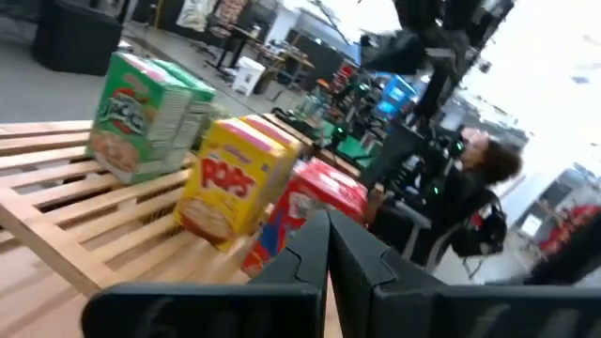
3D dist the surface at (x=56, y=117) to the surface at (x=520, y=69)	16.7 ft
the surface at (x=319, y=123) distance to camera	6.0 ft
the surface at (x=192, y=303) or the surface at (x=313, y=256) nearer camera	the surface at (x=192, y=303)
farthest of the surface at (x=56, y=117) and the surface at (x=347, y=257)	the surface at (x=56, y=117)
